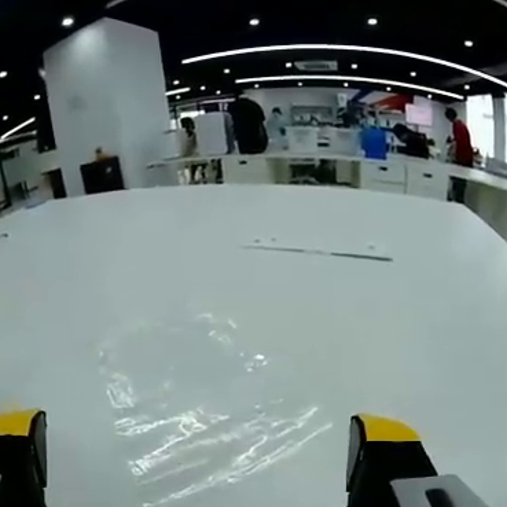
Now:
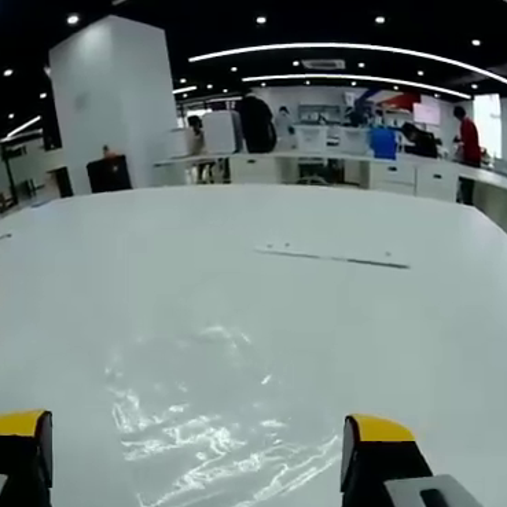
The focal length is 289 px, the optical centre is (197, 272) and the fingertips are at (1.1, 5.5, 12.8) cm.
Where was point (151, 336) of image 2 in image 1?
[143, 324]
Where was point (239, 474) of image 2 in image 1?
[224, 445]
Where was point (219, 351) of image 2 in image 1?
[208, 336]
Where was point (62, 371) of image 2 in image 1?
[58, 358]
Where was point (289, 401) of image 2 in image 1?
[276, 385]
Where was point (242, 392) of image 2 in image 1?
[230, 374]
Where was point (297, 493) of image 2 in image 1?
[278, 463]
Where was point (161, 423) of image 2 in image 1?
[152, 401]
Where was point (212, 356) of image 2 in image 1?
[201, 341]
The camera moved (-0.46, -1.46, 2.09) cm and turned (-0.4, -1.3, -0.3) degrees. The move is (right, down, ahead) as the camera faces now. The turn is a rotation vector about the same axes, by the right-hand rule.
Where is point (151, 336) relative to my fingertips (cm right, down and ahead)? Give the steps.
In image 1: (143, 324)
Lens distortion: small
Without the rotation = (143, 324) rotated by (0.4, 1.3, 0.3) degrees = (150, 321)
Disparity in y = 321 - 336 = -15 px
Pixels from centre = 321 - 272 = 49 px
Depth = (focal length * move down - pixels from centre * move ahead) / disparity = (289 * (-1.46) - 49 * 2.09) / (-15) = (-421.94 - 102.41) / (-15) = -524.35 / (-15) = 35.0 cm
Right of the camera ≈ -5.7 cm
Down from the camera ≈ 8.0 cm
From the fingertips = (right, down, depth) - fingertips = (-5.7, 8.0, 35.0) - (1.1, 5.5, 12.8) = (-6.8, 2.5, 22.2) cm
Between the fingers? no
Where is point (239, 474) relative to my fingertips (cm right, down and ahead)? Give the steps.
In image 1: (224, 445)
Lens distortion: too large to triangulate
Depth ≈ 18.2 cm
Right of the camera ≈ 3.2 cm
Down from the camera ≈ 15.7 cm
From the fingertips = (right, down, depth) - fingertips = (3.2, 15.7, 18.2) - (1.1, 5.5, 12.8) = (2.1, 10.2, 5.4) cm
Between the fingers? no
